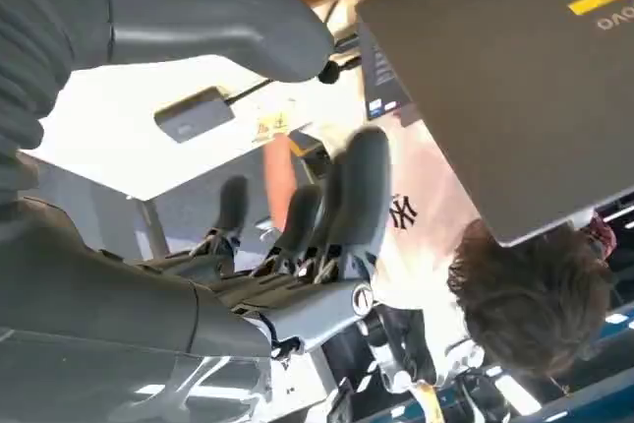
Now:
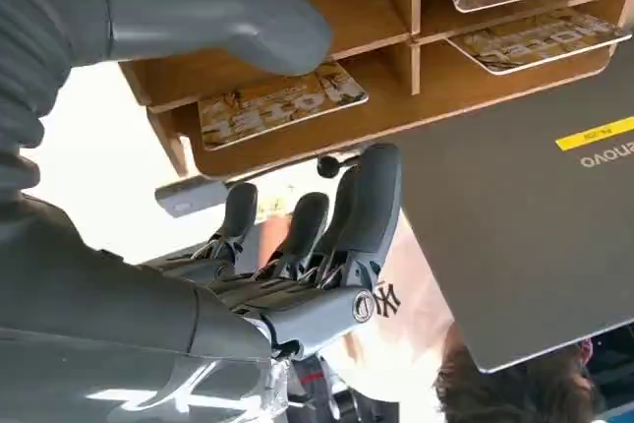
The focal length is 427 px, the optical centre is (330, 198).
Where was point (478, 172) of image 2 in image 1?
[485, 49]
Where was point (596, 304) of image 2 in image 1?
[615, 166]
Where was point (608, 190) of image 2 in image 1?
[628, 50]
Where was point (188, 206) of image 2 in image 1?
[191, 128]
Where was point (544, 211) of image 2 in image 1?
[558, 81]
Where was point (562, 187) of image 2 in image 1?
[577, 53]
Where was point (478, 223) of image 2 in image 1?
[488, 101]
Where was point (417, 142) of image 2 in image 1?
[418, 26]
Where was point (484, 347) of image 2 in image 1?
[500, 221]
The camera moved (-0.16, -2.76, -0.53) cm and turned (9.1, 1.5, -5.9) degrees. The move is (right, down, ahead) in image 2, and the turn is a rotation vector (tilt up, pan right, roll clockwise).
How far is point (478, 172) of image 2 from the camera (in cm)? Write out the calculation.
Match in image 1: (485, 49)
Lens distortion: small
With the camera's turn undone = (485, 49) rotated by (-9.1, -1.5, 5.9) degrees = (477, 138)
Parallax in y = 138 - 172 = -34 px
Pixels from centre = 138 - 198 = -60 px
Depth = (focal length · move down - pixels from centre · move ahead) / parallax = (427 · (-2.76) - (-60) · (-0.53)) / (-34) = (-1178.52 - 31.8) / (-34) = -1210.32 / (-34) = 35.6 cm
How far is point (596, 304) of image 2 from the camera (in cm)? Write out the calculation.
Match in image 1: (615, 166)
Lens distortion: small
With the camera's turn undone = (615, 166) rotated by (-9.1, -1.5, 5.9) degrees = (599, 262)
Parallax in y = 262 - 304 = -42 px
Pixels from centre = 262 - 198 = 64 px
Depth = (focal length · move down - pixels from centre · move ahead) / parallax = (427 · (-2.76) - 64 · (-0.53)) / (-42) = (-1178.52 - (-33.92)) / (-42) = -1144.6 / (-42) = 27.3 cm
